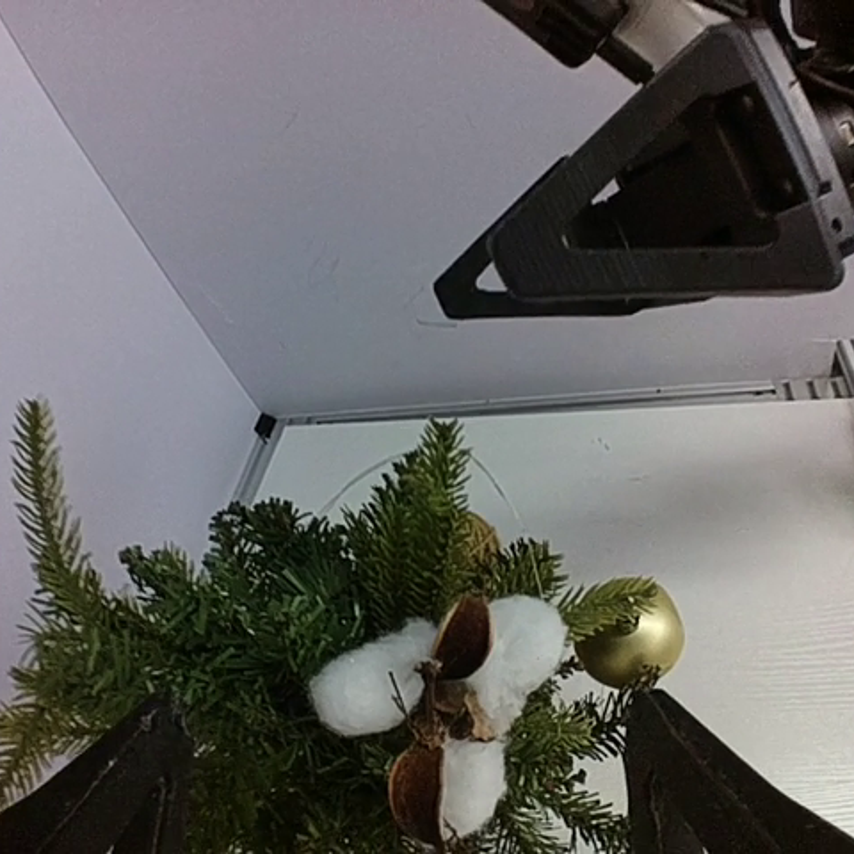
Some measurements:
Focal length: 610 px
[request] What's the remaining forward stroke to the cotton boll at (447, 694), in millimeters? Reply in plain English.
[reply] 48 millimeters more.
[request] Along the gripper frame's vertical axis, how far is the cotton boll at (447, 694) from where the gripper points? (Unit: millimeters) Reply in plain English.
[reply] It's 50 millimeters down.
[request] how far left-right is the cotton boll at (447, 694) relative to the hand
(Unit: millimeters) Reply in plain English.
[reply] 10 millimeters right, approximately.
